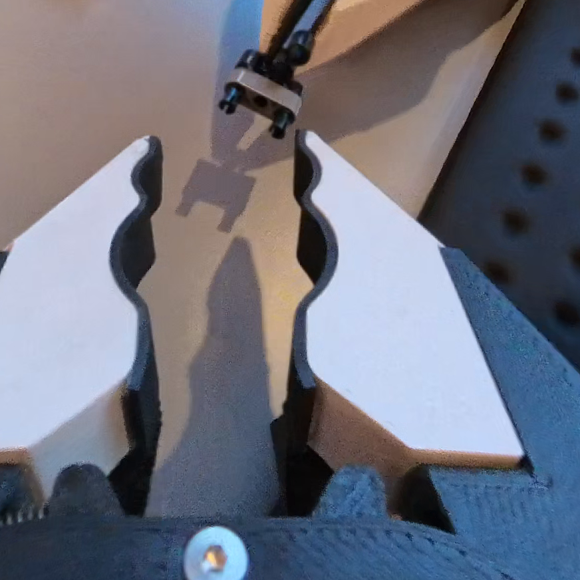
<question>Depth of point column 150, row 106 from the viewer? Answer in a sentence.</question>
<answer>The depth of point column 150, row 106 is 0.20 m.</answer>
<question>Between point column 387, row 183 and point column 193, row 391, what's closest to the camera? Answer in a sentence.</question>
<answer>Of point column 193, row 391 and point column 387, row 183, the one nearer the lens is point column 193, row 391.</answer>
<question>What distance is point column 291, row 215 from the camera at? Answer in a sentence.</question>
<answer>The camera sees point column 291, row 215 at a depth of 0.20 m.</answer>
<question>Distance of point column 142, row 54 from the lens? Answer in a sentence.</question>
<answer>Seen from the camera, point column 142, row 54 lies at a depth of 0.21 m.</answer>
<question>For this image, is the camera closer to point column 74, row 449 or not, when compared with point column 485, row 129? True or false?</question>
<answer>true</answer>
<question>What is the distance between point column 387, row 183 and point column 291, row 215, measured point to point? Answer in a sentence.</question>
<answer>In the real scene, point column 387, row 183 and point column 291, row 215 are separated by 0.04 m, point to point.</answer>
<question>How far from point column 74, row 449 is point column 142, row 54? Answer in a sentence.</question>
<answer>The estimated distance from point column 74, row 449 to point column 142, row 54 is 0.18 m.</answer>
